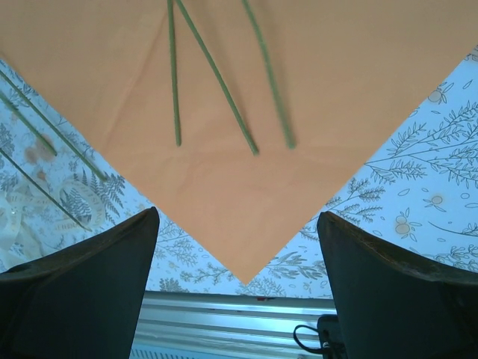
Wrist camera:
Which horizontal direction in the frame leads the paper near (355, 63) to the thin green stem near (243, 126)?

left

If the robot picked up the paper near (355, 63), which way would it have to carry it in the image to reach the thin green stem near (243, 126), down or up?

down

